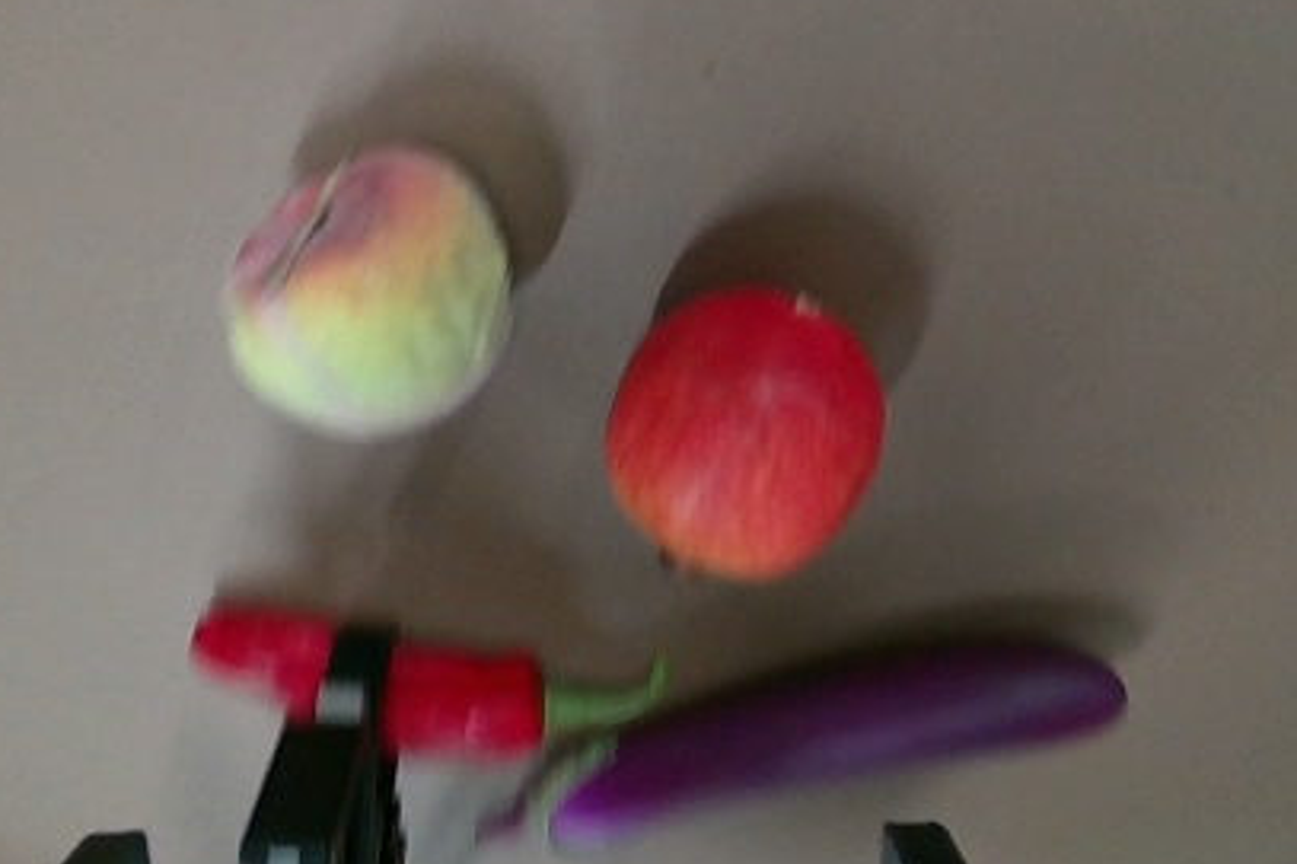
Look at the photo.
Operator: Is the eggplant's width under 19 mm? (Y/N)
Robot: N
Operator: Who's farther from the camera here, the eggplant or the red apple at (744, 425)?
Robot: the eggplant
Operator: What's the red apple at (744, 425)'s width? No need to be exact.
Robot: 71 mm
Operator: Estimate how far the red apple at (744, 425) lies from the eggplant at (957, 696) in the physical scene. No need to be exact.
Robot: 144 mm
